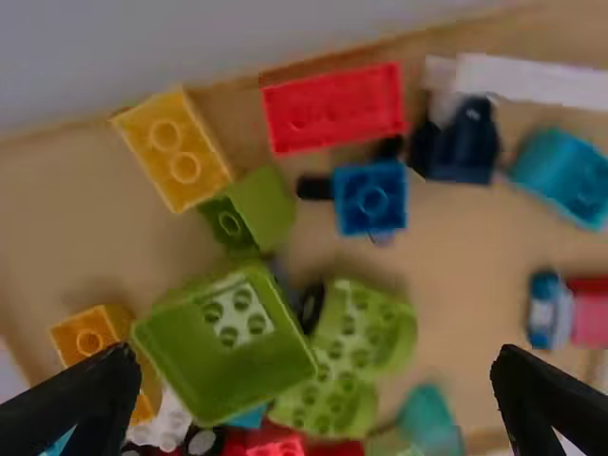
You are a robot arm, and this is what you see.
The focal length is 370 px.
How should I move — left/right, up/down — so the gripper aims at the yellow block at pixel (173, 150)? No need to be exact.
Left 6 cm; up 3 cm
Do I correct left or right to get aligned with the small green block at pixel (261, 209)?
Left
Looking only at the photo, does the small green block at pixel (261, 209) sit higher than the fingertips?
Yes
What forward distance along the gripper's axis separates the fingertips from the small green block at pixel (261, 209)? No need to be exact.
9 cm
